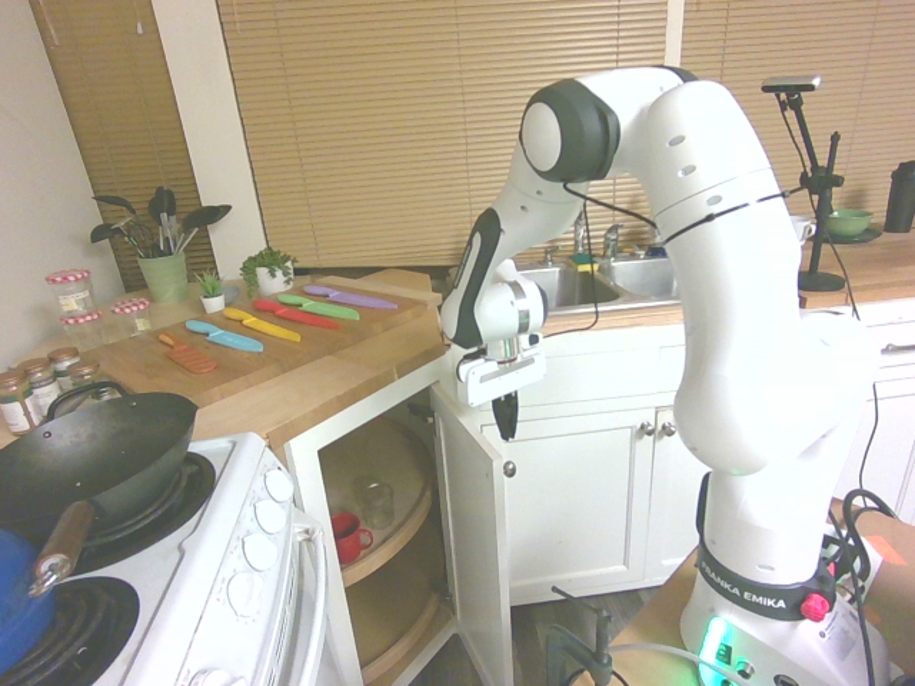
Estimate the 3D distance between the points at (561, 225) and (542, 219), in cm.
3.1
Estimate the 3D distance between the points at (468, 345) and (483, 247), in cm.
17.8
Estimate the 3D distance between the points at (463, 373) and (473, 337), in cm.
13.1
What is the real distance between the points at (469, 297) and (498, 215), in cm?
13.8
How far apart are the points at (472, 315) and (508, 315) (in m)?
0.065
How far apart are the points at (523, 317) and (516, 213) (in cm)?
20.8
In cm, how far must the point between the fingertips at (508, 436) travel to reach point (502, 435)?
1.2
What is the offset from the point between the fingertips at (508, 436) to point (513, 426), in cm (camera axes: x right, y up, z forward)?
1.0, 2.1, -1.0
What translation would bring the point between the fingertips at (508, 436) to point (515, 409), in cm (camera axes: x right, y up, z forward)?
1.3, 5.5, -1.5
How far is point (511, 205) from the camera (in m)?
0.765
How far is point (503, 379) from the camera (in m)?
1.058
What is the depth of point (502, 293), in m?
0.914
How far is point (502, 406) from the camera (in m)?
1.075
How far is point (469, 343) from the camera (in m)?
0.905
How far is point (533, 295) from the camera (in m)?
0.924
